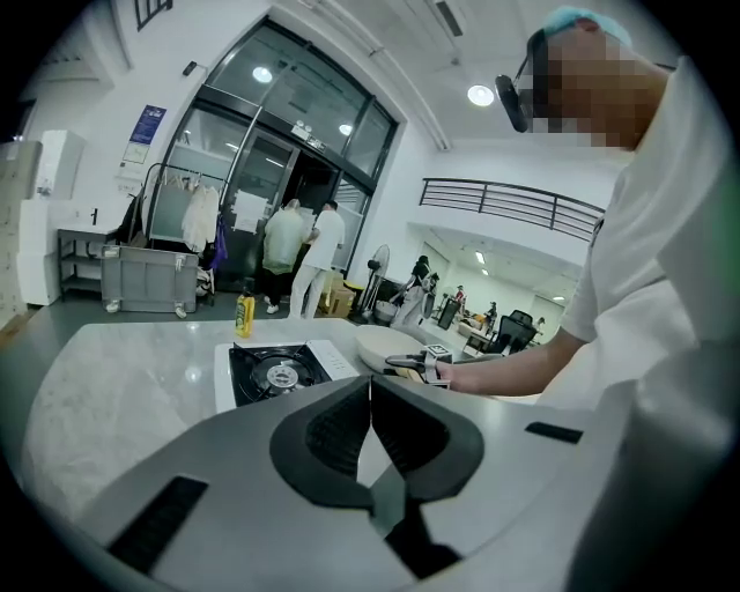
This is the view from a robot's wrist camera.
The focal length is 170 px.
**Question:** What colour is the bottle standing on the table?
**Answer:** Yellow

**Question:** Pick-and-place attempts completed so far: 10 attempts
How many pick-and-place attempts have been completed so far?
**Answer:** 10 attempts

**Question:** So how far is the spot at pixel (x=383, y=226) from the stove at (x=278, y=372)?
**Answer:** ~363 cm

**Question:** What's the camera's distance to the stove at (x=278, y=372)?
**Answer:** ~33 cm

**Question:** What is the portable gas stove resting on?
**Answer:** A table

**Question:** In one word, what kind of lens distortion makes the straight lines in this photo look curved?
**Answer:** Fisheye

